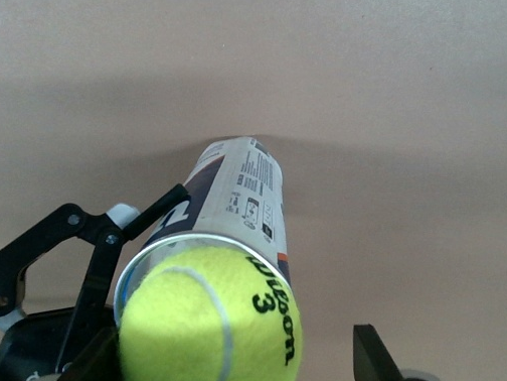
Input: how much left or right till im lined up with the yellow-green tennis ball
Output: Looks like 0.3 inches left.
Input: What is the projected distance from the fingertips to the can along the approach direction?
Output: About 1.0 inches, forward only.
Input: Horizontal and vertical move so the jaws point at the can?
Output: Move the gripper 0.2 inches left and 2.0 inches up.
